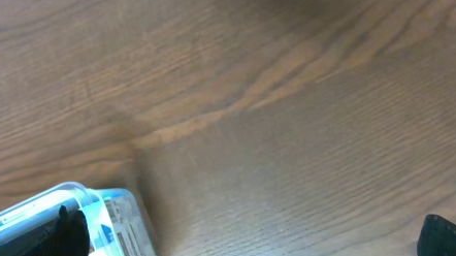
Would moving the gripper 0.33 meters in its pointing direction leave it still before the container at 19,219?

no

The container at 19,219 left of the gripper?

yes

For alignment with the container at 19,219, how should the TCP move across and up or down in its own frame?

0.195 meters to the left, 0.120 meters down

